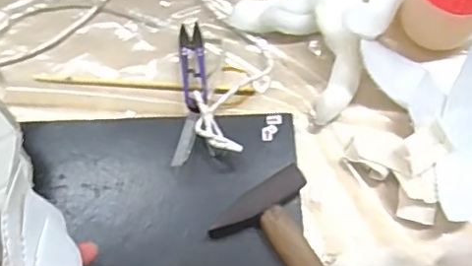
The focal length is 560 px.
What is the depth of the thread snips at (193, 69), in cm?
47.8
